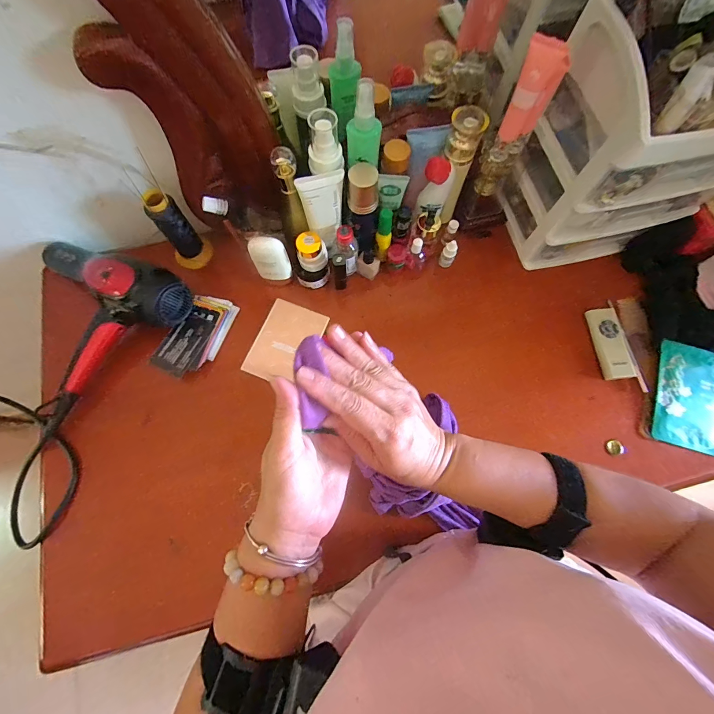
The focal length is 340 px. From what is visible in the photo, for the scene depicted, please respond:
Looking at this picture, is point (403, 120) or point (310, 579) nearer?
point (310, 579)

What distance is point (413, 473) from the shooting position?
270 mm

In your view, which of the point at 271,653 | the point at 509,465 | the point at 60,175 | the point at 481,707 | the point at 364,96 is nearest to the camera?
the point at 481,707

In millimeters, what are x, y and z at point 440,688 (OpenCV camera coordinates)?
(39, 155, 160)

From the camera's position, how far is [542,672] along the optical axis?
0.516 ft

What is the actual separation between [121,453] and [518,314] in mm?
608

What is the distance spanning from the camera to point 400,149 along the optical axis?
42.7 centimetres

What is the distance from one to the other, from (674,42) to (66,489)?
0.84 metres

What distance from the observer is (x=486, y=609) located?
195 millimetres

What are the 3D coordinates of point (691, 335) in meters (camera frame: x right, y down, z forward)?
(0.500, -0.033, 0.510)

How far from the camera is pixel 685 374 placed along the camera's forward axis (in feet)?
1.57

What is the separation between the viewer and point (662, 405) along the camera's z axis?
47.2 cm

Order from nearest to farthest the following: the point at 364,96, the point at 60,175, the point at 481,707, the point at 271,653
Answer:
the point at 481,707 → the point at 271,653 → the point at 364,96 → the point at 60,175

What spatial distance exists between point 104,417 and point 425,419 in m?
0.44

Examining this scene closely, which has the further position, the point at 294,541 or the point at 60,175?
the point at 60,175

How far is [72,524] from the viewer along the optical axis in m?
0.43

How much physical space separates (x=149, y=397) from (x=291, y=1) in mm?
744

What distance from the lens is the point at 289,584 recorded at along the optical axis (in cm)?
24.0

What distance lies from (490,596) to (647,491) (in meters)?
0.18

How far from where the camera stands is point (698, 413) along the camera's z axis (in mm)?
469

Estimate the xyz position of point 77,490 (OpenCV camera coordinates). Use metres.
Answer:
(-0.366, 0.175, 0.447)

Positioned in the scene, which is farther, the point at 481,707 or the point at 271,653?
the point at 271,653

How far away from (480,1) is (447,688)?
2.171ft
